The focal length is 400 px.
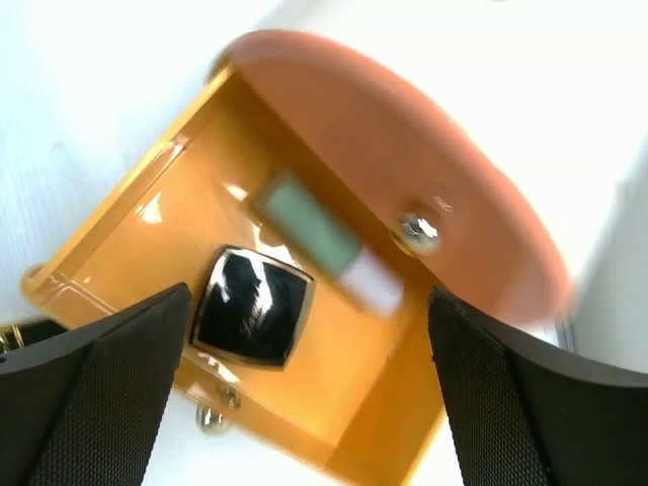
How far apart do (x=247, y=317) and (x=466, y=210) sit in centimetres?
14.2

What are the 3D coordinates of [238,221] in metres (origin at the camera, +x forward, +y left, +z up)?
(0.256, 0.055, 0.018)

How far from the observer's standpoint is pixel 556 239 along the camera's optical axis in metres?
0.16

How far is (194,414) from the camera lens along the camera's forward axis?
0.34 metres

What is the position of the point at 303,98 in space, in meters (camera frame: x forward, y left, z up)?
(0.161, 0.009, 0.061)

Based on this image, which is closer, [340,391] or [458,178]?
[458,178]

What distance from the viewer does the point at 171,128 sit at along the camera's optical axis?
0.17 m

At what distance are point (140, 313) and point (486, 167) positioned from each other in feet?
0.40

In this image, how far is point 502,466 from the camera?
8.6 cm

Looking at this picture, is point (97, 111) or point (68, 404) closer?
point (68, 404)

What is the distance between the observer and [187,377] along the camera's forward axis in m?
0.21

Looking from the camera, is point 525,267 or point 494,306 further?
point 494,306

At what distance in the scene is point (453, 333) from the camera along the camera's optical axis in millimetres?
119

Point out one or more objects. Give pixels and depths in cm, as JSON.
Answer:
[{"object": "yellow drawer", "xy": [334, 370], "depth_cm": 28.3}, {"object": "orange drawer", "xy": [425, 152], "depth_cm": 14.5}]

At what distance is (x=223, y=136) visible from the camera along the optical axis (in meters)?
0.25

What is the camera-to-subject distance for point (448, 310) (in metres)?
0.12

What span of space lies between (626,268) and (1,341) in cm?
62.9

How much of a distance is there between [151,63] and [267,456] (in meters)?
0.36
